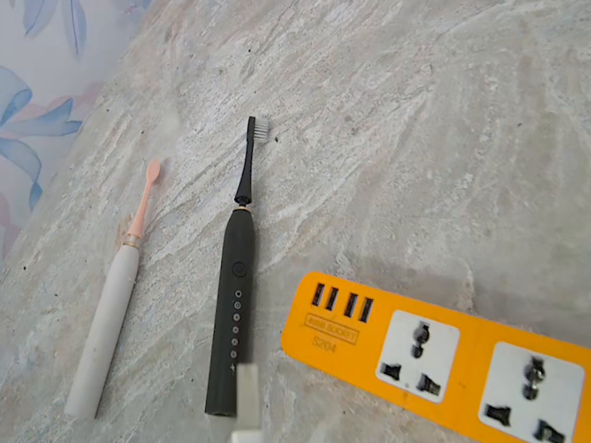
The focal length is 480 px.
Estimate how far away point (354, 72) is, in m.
0.377
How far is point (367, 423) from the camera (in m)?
0.264
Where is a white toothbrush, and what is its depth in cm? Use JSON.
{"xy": [112, 322], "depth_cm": 40.2}
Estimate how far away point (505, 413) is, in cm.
20.6
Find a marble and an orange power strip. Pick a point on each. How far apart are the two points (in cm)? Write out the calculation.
Marble: pixel (566, 69), depth ≈ 28.0 cm
Orange power strip: pixel (456, 373), depth ≈ 22.0 cm
Difference in the image plane ≈ 17.0 cm
Depth difference = 28.0 - 22.0 = 6.0 cm
Total distance = √(difference in the image plane² + depth difference²) = √(17.0² + 6.0²) = 18.0 cm
